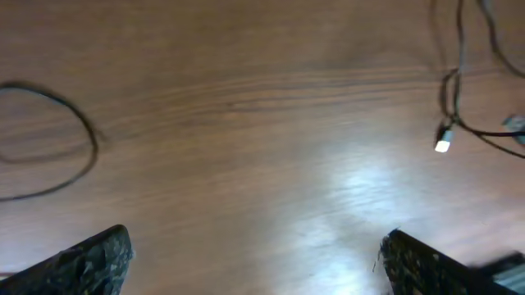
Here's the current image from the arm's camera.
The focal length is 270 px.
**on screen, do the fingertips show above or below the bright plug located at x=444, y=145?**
below

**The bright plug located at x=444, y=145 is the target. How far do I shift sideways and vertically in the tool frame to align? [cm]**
right: 25, down: 9

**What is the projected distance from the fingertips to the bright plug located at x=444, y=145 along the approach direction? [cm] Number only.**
26

